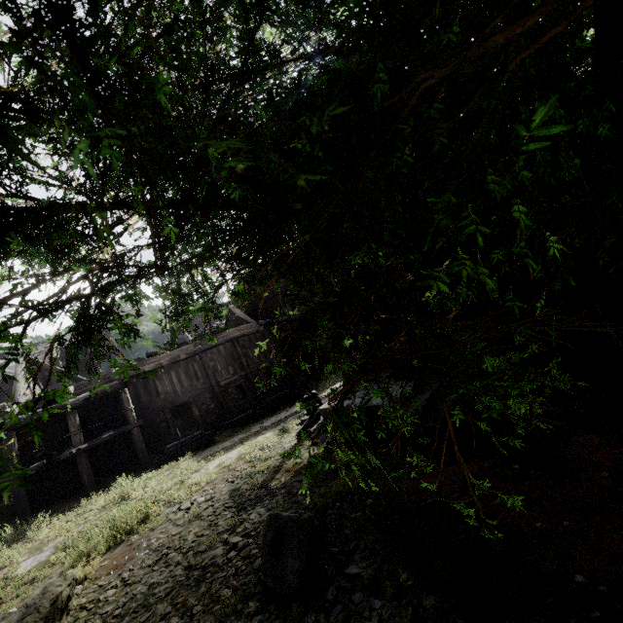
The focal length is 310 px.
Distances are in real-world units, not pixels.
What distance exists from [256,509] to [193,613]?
8.71 feet

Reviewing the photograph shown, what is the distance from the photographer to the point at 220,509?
8.23 m

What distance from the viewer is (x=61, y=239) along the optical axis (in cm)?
183

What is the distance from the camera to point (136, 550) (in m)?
7.56

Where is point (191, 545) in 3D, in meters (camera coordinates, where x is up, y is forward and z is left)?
(-5.17, 6.88, 2.66)

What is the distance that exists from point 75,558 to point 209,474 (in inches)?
161

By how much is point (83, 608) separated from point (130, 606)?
1.23m

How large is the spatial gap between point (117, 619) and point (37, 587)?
3920mm

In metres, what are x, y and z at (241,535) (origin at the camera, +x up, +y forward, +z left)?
(-4.81, 6.68, 1.49)

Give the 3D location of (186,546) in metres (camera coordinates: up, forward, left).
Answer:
(-5.27, 6.98, 2.80)

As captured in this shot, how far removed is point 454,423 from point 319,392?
11.3 metres

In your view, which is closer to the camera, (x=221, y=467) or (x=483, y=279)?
(x=483, y=279)

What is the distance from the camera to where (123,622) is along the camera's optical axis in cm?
525

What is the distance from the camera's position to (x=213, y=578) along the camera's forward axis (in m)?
5.64

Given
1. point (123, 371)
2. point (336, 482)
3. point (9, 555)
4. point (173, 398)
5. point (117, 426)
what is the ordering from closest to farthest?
1. point (123, 371)
2. point (336, 482)
3. point (9, 555)
4. point (117, 426)
5. point (173, 398)

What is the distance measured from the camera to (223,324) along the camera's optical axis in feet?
135

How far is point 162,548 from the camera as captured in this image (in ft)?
23.6

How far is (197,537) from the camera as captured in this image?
720 cm

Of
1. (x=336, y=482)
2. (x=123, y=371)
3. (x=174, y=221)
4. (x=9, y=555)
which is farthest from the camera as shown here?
(x=9, y=555)

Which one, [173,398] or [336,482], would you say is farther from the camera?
[173,398]

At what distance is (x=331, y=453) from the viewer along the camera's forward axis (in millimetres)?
9438

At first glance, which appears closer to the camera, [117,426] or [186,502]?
[186,502]

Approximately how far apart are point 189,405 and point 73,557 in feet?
38.5
